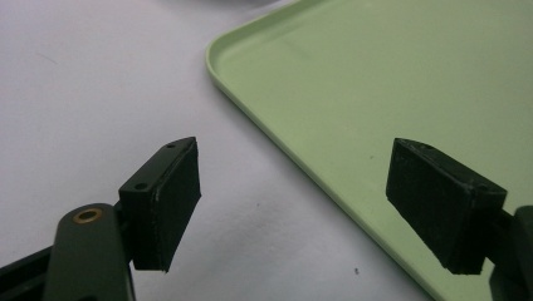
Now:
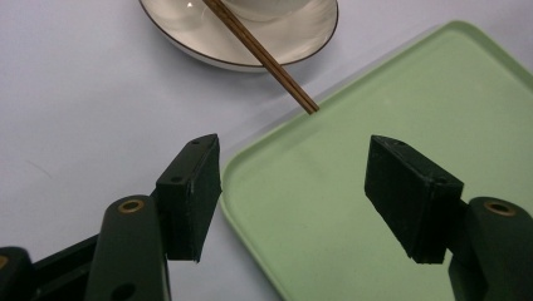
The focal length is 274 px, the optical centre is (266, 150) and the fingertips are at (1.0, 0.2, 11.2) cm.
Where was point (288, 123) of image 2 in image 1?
[269, 14]
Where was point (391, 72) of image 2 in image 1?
out of view
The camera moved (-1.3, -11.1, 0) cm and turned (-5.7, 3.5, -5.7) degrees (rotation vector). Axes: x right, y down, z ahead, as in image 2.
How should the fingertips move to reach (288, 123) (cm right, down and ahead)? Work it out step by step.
Same point in image 1: (269, 14)
Lens distortion: small
Corrected for the turn = (269, 14) rotated by (5.7, -3.5, 5.7) degrees = (268, -22)
Shift in y = -22 - 123 = -145 px
Pixels from centre = -22 - 150 = -172 px
Depth = (focal length · move down - pixels from centre · move ahead) / shift = (274 · (-11.1) - (-172) · 0) / (-145) = (-3041.4 - 0) / (-145) = -3041.4 / (-145) = 21.0 cm
Right of the camera = (x - centre x) · depth / focal length = (288 - 266) · 21.0 / 274 = 1.7 cm
Down from the camera = (y - centre y) · depth / focal length = (123 - 150) · 21.0 / 274 = -2.1 cm
From the fingertips = (right, down, depth) - fingertips = (1.7, -2.1, 21.0) - (1.0, 0.2, 11.2) = (0.7, -2.3, 9.8) cm
Between the fingers? no
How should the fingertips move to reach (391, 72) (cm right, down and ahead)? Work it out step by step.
Same point in image 1: out of view, so can't triangulate
Estimated depth ≈ 28.2 cm
Right of the camera ≈ 13.0 cm
Down from the camera ≈ -8.2 cm
From the fingertips = (right, down, depth) - fingertips = (13.0, -8.2, 28.2) - (1.0, 0.2, 11.2) = (12.0, -8.4, 17.0) cm
Between the fingers? no
